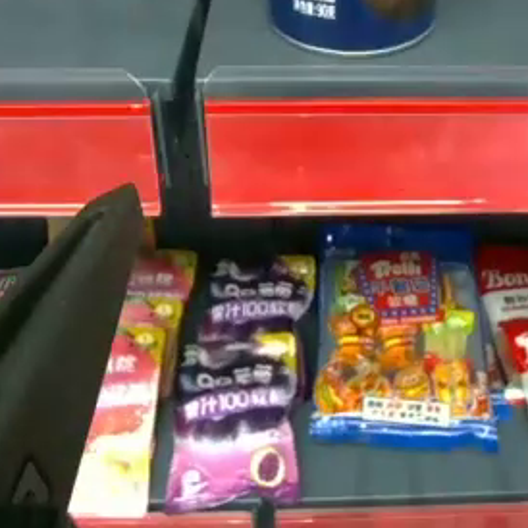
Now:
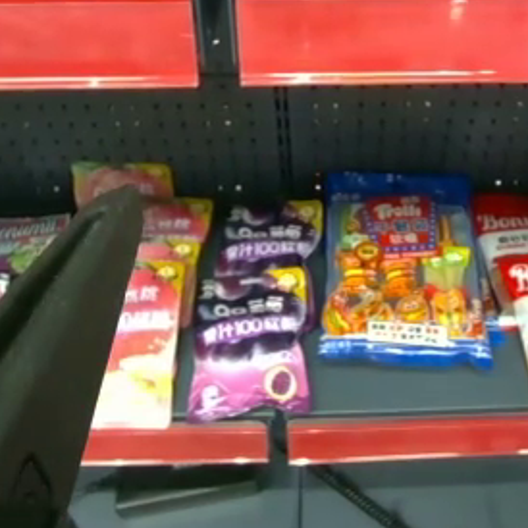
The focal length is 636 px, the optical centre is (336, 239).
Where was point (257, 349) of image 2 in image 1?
[242, 428]
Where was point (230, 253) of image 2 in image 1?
[215, 313]
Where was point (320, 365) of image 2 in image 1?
[312, 445]
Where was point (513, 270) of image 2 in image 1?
[521, 339]
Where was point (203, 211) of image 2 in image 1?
[187, 264]
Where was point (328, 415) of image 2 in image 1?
[320, 502]
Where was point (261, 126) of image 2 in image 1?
hidden
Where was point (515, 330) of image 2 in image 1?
[523, 405]
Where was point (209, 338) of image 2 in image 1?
[190, 412]
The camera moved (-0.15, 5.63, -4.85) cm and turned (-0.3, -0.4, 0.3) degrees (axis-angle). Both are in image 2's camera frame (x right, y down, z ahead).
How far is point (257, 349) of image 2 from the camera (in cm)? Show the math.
In image 1: (242, 428)
Lens distortion: small
With the camera's turn undone = (242, 428) rotated by (0.3, 0.4, -0.3) degrees = (248, 425)
Shift in y = 425 - 349 = 76 px
Pixels from centre = 425 - 239 = 186 px
Depth = (focal length · move down - pixels from centre · move ahead) / shift = (636 · 5.63 - 186 · (-4.85)) / 76 = (3580.68 - (-902.1)) / 76 = 4482.78 / 76 = 59.0 cm
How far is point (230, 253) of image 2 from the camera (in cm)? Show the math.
In image 1: (215, 313)
Lens distortion: small
With the camera's turn undone = (215, 313) rotated by (0.3, 0.4, -0.3) degrees = (220, 310)
Shift in y = 310 - 253 = 57 px
Pixels from centre = 310 - 239 = 71 px
Depth = (focal length · move down - pixels from centre · move ahead) / shift = (636 · 5.63 - 71 · (-4.85)) / 57 = (3580.68 - (-344.35)) / 57 = 3925.03 / 57 = 68.9 cm
